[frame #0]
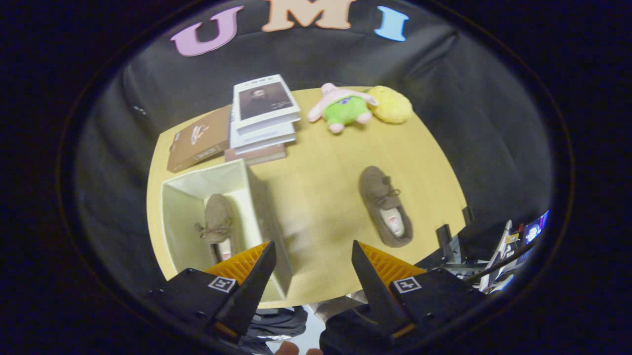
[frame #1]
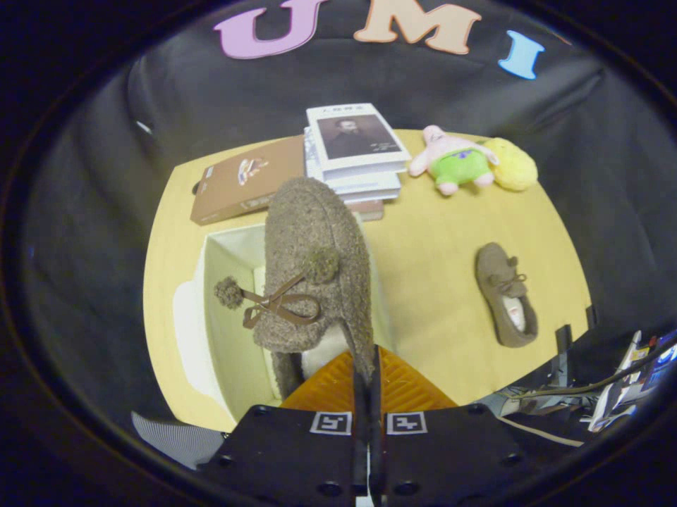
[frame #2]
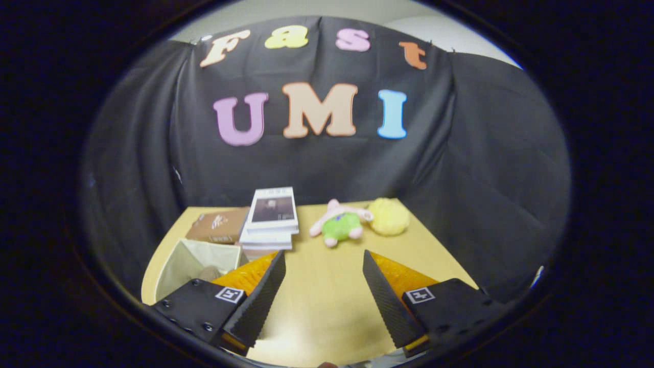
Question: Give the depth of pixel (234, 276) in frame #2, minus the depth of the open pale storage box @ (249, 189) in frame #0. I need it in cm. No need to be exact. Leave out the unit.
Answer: -15

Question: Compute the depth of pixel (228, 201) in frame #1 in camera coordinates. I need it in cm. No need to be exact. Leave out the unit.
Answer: 42

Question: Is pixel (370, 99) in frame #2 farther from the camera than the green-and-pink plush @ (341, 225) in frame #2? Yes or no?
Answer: Yes

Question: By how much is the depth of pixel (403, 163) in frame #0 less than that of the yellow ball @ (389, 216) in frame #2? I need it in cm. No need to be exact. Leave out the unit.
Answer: 13

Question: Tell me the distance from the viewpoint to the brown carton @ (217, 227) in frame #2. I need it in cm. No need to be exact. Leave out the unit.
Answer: 51

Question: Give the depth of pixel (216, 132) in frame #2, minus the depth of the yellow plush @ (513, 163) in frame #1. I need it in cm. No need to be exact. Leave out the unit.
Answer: 30

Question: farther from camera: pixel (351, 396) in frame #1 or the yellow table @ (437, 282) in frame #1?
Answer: yellow table @ (437, 282) in frame #1

